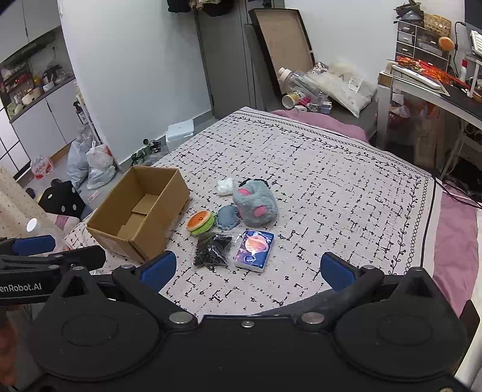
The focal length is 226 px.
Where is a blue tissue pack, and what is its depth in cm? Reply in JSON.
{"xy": [255, 250], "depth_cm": 37.5}
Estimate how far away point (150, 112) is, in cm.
141.1
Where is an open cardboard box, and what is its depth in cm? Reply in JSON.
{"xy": [138, 208], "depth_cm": 51.9}
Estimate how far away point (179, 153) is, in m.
0.665
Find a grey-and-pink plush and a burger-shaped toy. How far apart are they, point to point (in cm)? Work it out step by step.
Grey-and-pink plush: pixel (256, 206), depth ~ 39.8 cm
Burger-shaped toy: pixel (200, 222), depth ~ 43.0 cm
Difference in the image plane ~ 11.1 cm
Depth difference = 43.0 - 39.8 = 3.2 cm
Total distance = sqrt(difference in the image plane**2 + depth difference**2) = sqrt(11.1**2 + 3.2**2) = 11.6 cm
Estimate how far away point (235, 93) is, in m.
1.510
